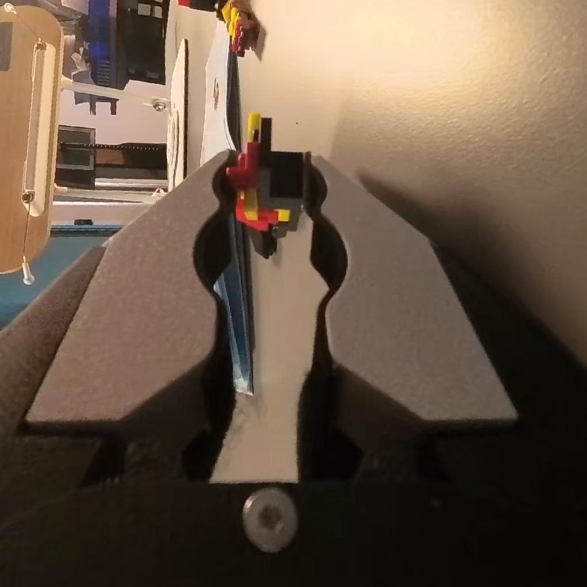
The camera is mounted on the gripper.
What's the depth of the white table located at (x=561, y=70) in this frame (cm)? 7.3 cm or so.
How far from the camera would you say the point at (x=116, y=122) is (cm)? About 304.7 cm.
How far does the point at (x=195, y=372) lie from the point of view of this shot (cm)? Looks like 7.3 cm.
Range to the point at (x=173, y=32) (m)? Maybe 0.666 m.
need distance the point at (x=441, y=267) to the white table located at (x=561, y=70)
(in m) Roughly 0.040 m in a straight line.
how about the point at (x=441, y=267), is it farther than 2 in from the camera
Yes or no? Yes.
